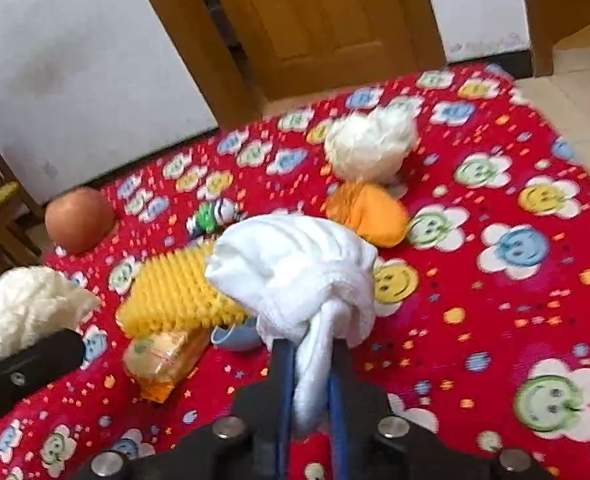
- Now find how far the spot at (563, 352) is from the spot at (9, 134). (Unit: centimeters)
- Going straight from the spot at (9, 134) to the spot at (563, 352) covers 245 centimeters.
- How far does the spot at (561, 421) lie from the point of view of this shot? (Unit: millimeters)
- In this image, the depth of the spot at (561, 421) is roughly 120 millimeters.
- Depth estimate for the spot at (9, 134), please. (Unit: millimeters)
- The spot at (9, 134) is at a depth of 1762 millimeters.
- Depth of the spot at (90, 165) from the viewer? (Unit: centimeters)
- The z-distance from the camera to the spot at (90, 165) is 191 centimeters.
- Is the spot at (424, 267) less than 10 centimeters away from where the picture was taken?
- No
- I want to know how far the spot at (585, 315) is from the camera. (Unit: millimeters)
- The spot at (585, 315) is at a depth of 145 millimeters.
